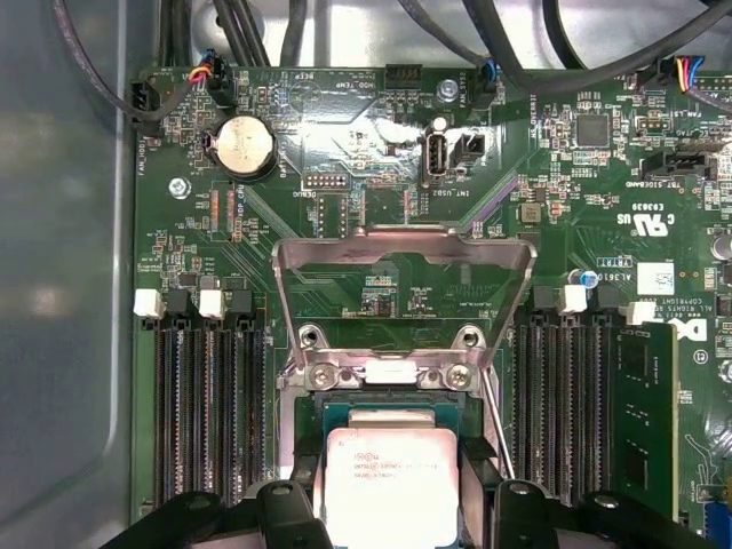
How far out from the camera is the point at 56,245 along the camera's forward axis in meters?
0.12

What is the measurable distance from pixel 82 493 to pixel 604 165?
20.3 centimetres

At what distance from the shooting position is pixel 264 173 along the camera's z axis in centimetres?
15.9

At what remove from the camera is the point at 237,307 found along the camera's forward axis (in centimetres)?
14.4

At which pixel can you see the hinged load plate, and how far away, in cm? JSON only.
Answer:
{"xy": [406, 253], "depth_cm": 16.2}

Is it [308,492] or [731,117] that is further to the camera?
[731,117]

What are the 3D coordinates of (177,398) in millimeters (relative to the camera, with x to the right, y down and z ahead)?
(-65, 41, 156)

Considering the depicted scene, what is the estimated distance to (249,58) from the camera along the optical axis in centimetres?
17.1

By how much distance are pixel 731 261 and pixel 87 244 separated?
21.7cm

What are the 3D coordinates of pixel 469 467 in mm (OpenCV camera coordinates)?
(30, 54, 130)

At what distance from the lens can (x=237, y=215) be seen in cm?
16.0

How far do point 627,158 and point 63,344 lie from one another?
0.633ft

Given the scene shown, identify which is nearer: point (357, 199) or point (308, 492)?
point (308, 492)

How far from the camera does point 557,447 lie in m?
0.16

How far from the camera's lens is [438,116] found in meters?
0.16

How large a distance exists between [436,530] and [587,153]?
138mm

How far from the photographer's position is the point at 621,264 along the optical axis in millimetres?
160

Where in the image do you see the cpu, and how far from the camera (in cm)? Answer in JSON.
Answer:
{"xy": [392, 486], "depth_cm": 14.2}
